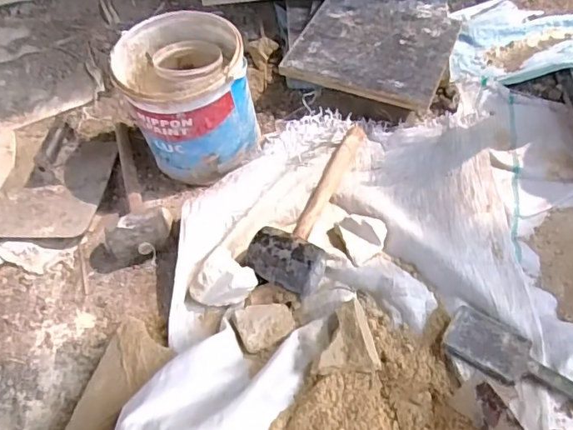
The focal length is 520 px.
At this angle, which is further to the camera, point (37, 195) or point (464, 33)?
point (464, 33)

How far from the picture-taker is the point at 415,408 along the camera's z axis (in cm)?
60.2

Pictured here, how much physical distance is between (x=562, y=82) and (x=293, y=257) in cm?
56.9

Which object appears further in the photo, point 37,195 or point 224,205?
point 37,195

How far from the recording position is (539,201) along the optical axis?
743 mm

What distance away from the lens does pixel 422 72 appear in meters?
0.83

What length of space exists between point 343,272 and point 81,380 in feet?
1.19

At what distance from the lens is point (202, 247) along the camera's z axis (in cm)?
70.9

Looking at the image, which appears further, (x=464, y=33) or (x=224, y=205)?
(x=464, y=33)

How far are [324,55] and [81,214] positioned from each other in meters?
0.46

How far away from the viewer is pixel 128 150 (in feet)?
2.88

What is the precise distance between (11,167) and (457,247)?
0.74 meters

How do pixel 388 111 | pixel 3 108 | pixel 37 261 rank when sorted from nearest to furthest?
pixel 37 261
pixel 388 111
pixel 3 108

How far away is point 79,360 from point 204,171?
0.31 meters

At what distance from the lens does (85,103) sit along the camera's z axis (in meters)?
0.97

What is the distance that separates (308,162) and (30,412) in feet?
1.65

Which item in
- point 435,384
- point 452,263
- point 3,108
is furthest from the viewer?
point 3,108

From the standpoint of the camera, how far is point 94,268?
764 mm

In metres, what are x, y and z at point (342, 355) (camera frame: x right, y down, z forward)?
(0.068, 0.168, 0.625)

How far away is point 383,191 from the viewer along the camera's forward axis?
2.552 feet

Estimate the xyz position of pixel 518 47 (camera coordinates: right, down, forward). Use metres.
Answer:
(0.421, -0.305, 0.930)

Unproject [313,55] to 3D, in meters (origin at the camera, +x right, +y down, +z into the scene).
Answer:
(0.045, -0.264, 0.866)

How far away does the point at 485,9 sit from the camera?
0.98m
